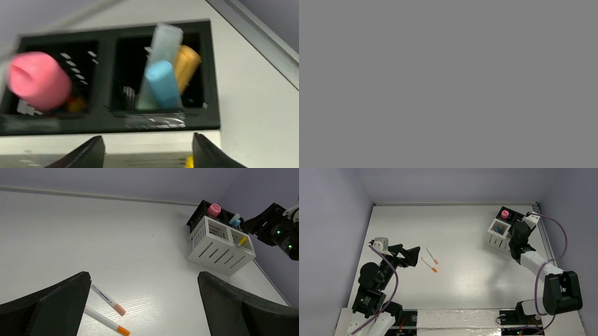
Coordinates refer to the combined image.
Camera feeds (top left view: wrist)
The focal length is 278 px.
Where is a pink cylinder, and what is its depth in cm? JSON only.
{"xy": [38, 80], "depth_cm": 21.4}
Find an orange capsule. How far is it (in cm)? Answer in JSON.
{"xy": [185, 65], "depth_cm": 24.6}
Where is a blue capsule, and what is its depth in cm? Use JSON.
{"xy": [161, 83], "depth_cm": 21.8}
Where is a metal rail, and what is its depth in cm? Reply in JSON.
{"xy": [282, 69], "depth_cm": 37.9}
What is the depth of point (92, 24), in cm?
45.1
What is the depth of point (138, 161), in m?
0.210
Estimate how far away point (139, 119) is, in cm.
21.1
